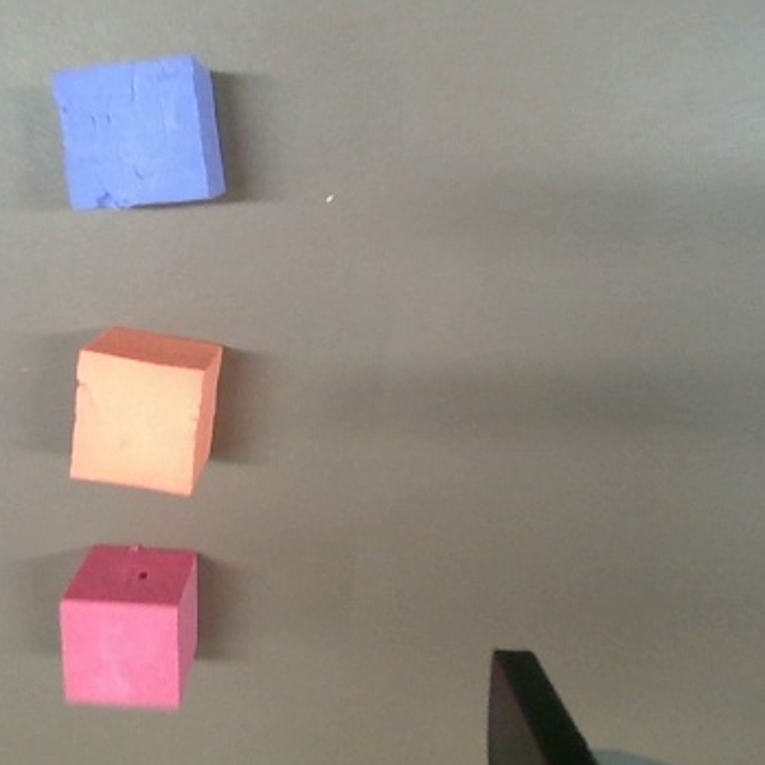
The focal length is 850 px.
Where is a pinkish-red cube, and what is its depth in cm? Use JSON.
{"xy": [128, 623], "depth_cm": 42.4}
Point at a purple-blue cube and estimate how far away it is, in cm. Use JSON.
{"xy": [141, 134], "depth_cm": 36.0}
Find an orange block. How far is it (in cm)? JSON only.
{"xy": [150, 413], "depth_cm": 39.3}
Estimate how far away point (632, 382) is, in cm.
43.7
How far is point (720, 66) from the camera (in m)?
0.40
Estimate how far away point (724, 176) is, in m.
0.41
